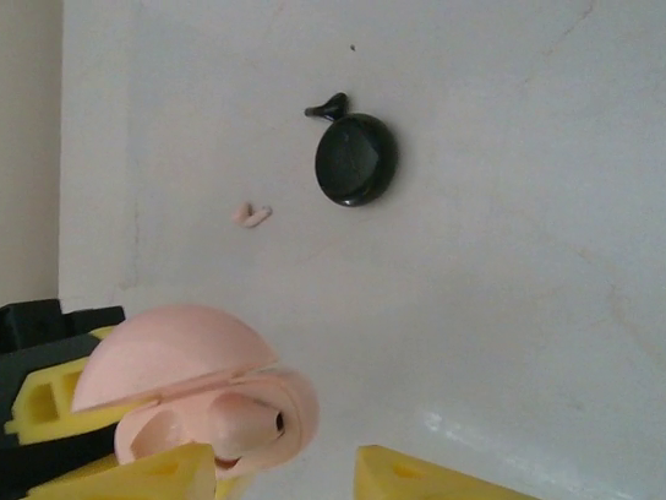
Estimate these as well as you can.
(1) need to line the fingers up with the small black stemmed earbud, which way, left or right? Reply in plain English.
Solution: Right, no doubt.
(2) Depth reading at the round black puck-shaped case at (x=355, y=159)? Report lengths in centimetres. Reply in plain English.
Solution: Estimated at 25.3 centimetres.
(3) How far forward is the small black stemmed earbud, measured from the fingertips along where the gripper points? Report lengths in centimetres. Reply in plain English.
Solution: Still 22.5 centimetres.
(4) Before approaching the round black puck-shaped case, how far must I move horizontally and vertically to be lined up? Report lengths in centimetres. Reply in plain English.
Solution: It needs 3.8 centimetres right and 2.2 centimetres up.
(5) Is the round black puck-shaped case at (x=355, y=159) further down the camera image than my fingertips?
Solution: No.
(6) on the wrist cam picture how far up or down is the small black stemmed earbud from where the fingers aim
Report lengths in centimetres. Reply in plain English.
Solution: Move 4.4 centimetres up.
